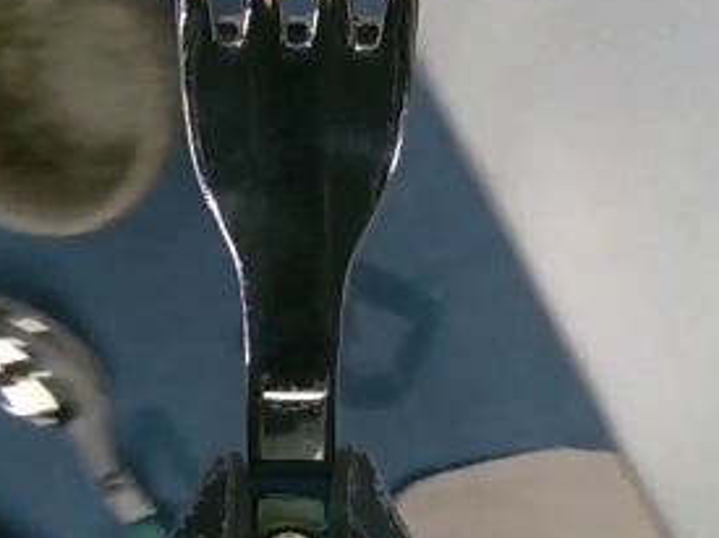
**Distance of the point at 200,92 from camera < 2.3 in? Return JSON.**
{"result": false}

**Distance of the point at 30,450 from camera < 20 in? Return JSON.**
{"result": true}

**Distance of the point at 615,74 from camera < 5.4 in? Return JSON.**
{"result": false}

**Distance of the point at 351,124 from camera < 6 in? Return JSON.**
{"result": true}

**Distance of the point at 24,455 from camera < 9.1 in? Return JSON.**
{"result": false}

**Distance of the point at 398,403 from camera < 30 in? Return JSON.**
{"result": true}

